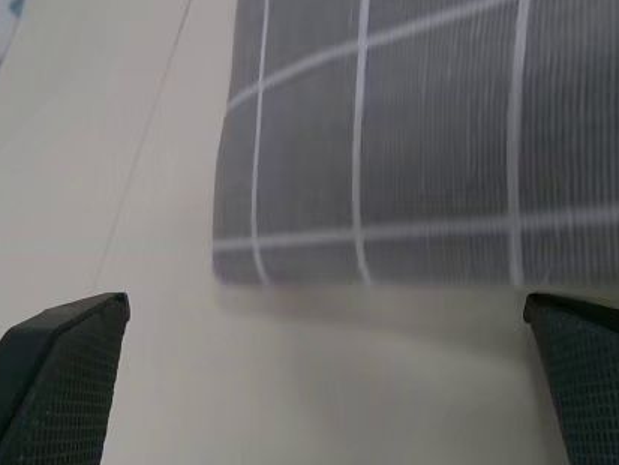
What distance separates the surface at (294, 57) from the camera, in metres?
Approx. 0.141 m
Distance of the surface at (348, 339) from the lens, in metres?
Approx. 0.124 m
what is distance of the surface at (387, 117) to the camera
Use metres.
Approx. 0.111 m
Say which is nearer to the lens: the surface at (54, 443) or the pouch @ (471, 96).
The surface at (54, 443)
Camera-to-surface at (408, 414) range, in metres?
Approx. 0.111 m
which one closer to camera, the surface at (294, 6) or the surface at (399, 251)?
The surface at (399, 251)
